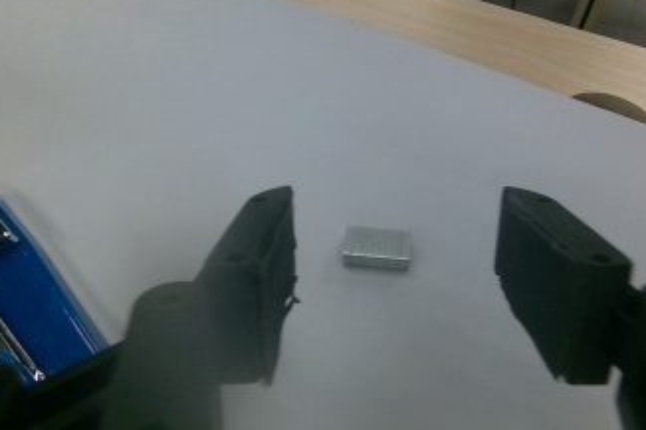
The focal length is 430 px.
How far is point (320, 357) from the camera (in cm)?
13.9
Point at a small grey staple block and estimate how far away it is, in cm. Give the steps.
Location: (377, 246)
Endpoints: (343, 246), (408, 251)
Apparent size = √((408 − 343)² + (251 − 246)²) = 65 px
True size ≈ 2.3 cm
Depth = focal length × true size ÷ apparent size = 430 × 2.3 ÷ 65 = 15.2 cm
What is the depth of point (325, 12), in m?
0.266
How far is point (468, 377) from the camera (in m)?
0.134
